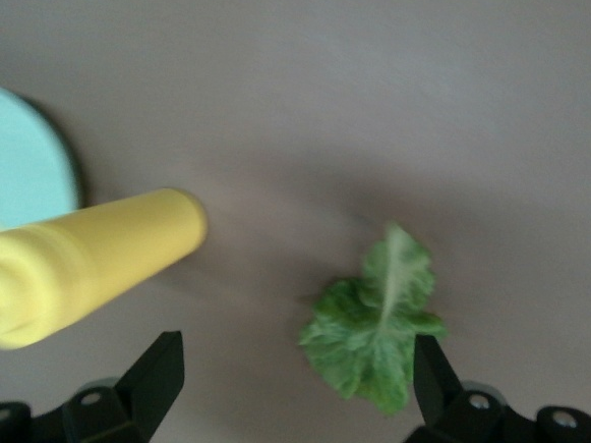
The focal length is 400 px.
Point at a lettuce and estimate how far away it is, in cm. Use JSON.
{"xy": [358, 338], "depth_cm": 33.2}
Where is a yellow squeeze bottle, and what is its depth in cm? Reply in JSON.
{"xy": [68, 264], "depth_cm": 21.0}
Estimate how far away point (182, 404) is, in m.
0.398
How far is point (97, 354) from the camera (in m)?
0.404
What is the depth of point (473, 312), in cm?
33.3
